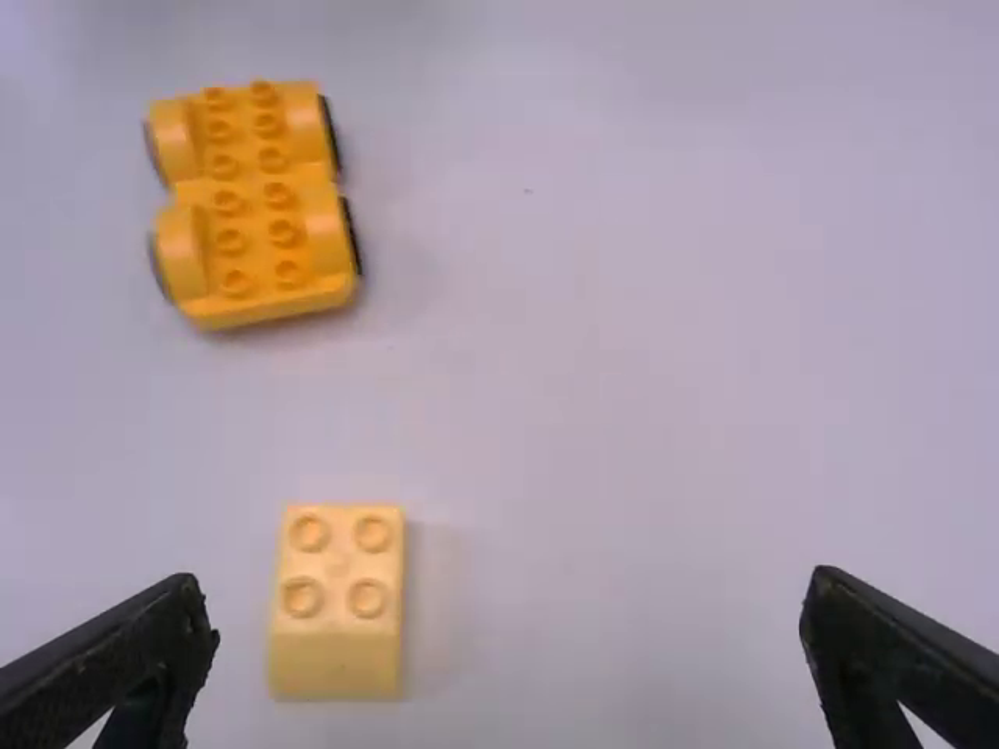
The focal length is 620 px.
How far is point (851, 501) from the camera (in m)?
0.193
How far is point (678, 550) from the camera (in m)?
0.183
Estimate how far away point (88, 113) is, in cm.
23.8
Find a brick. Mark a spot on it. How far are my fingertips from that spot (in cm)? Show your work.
Where the fingertips would meet: at (505, 606), depth ≈ 9.5 cm
Brick: at (337, 610), depth ≈ 14.8 cm
Ahead = object depth - fingertip depth = 14.8 - 9.5 = 5.3 cm
Right of the fingertips ≈ -4.0 cm
Down from the fingertips ≈ 2.1 cm
Total distance = √(ahead² + right² + down²) = √(5.3² + (-4.0)² + 2.1²) = 7.0 cm
